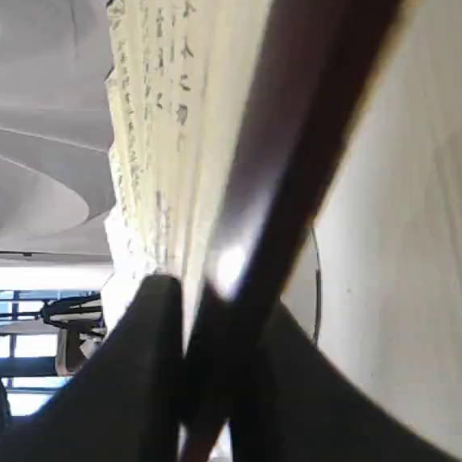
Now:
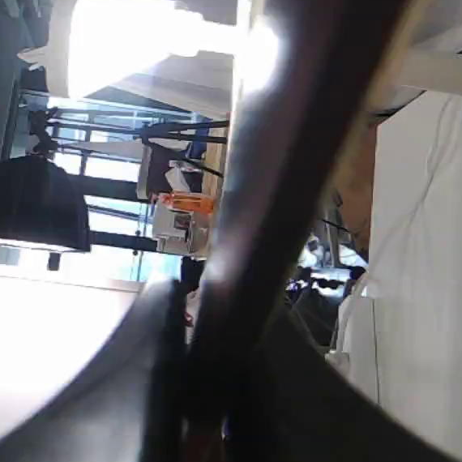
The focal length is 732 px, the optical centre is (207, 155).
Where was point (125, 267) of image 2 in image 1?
hidden
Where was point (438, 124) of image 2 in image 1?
hidden
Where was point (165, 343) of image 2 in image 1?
on the gripper
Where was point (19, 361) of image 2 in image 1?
out of view
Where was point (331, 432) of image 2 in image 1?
on the gripper
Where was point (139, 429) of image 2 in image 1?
on the gripper
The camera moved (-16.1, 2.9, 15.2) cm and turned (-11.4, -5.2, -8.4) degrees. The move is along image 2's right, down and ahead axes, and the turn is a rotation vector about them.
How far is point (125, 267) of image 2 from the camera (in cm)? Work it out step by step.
In image 1: hidden, so can't triangulate
Depth by eye ≈ 471.9 cm
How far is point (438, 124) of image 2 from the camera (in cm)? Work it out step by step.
In image 1: hidden, so can't triangulate
Depth by eye ≈ 83.4 cm
